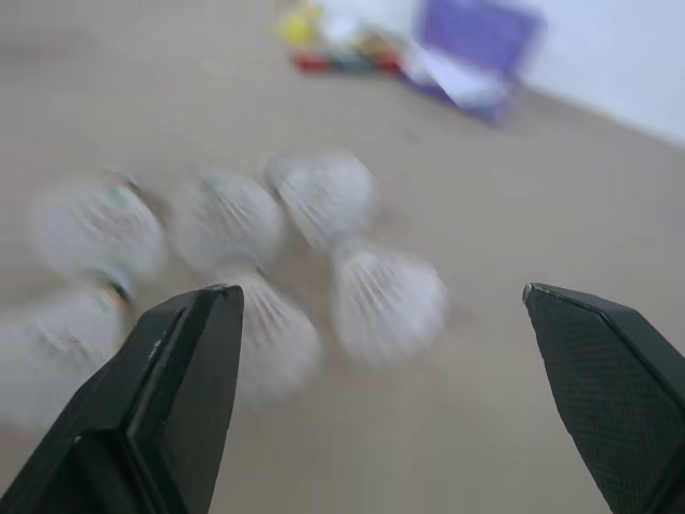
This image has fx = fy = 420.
The estimated depth of point (352, 51) from the camera is 50.0 centimetres.
Point (650, 485) lies at roughly 6.1 centimetres from the camera.
Of point (254, 337) and point (228, 198), the shallower in depth is point (254, 337).
Looking at point (425, 38) and point (302, 174), what sits nearer the lens is point (302, 174).
Point (249, 274) sits 23.4 centimetres from the camera.
The direct distance between point (352, 51) and point (254, 337) works out to 41.6 centimetres.
The estimated distance from point (650, 485) to point (249, 274) is 20.1 centimetres.
